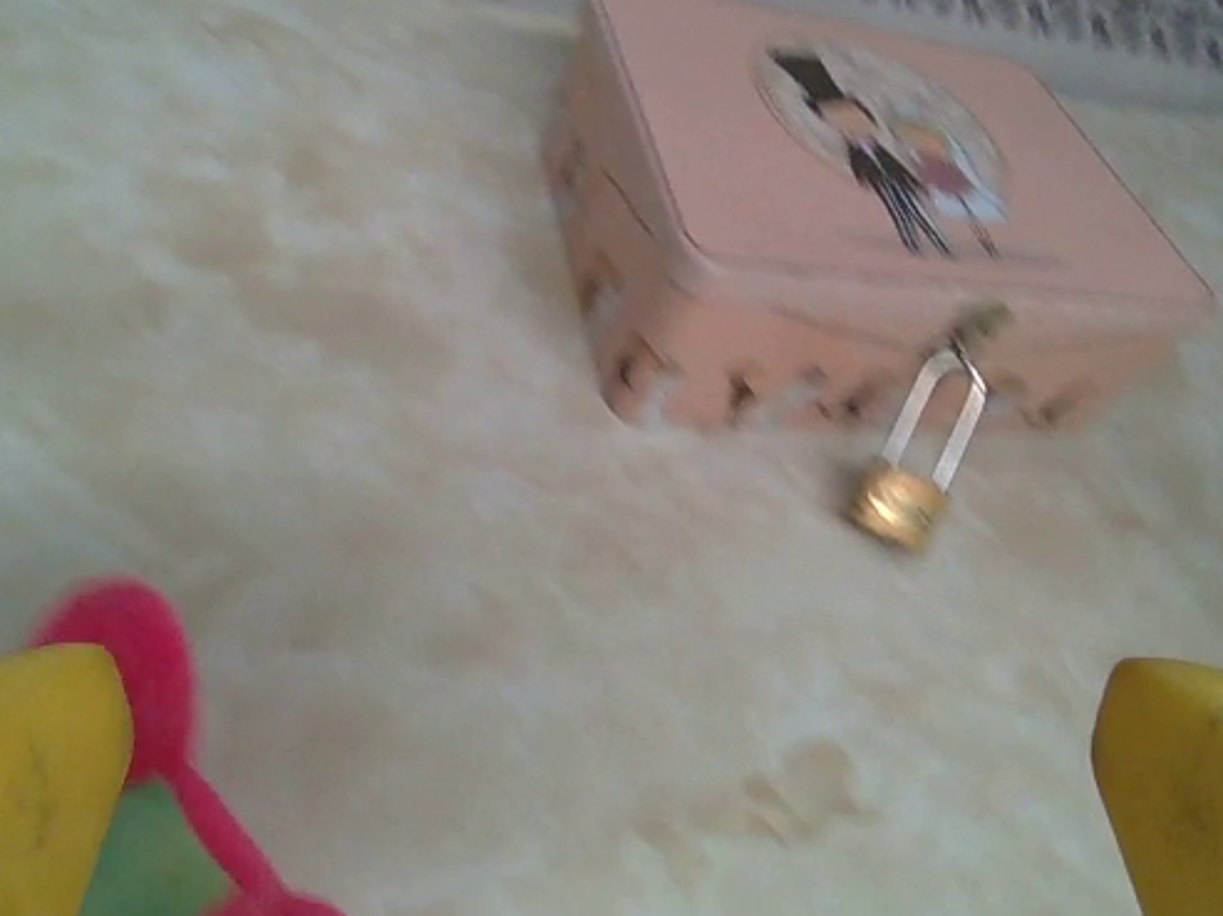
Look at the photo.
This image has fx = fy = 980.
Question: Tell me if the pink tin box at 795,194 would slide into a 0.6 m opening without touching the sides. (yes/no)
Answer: Yes.

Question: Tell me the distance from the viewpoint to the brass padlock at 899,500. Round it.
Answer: Approx. 36 cm.

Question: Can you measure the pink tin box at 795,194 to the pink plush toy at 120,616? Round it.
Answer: Approx. 25 cm.

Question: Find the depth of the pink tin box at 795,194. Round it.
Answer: Approx. 35 cm.

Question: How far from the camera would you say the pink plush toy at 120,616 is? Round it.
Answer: Approx. 20 cm.

